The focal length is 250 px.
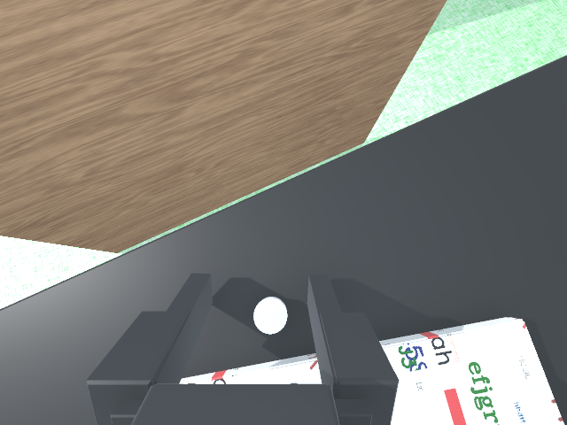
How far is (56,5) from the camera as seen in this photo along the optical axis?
0.278 meters

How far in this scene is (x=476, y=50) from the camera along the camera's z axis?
48.70 inches

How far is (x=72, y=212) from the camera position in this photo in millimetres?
627

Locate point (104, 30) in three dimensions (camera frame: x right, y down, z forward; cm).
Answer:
(-22.9, -23.2, 31.8)

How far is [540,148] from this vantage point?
0.205 m

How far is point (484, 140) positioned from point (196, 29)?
1.297 ft

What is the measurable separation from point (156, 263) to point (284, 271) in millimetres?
94

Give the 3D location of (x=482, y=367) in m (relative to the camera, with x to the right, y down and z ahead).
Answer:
(0.123, 0.095, 0.154)

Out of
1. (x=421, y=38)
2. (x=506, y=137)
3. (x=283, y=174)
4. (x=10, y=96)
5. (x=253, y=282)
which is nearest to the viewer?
(x=253, y=282)

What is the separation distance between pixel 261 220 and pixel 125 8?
13.18 inches

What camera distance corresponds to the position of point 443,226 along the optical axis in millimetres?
188

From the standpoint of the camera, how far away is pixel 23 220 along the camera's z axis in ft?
1.881

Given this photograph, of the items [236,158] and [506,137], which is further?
[236,158]

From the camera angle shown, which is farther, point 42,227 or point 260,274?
point 42,227

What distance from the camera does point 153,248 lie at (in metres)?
0.185

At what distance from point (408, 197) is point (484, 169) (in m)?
0.067

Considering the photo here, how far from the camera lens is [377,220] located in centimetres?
19.0
